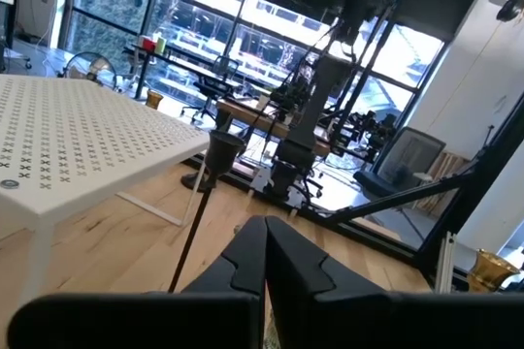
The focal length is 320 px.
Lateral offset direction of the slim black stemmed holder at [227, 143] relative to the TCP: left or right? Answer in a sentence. Aligning the TCP with the slim black stemmed holder requires a shift to the left.
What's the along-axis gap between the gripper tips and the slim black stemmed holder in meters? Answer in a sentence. Moving straight along its axis, the tool tip reaches the level of the slim black stemmed holder after 0.162 m.
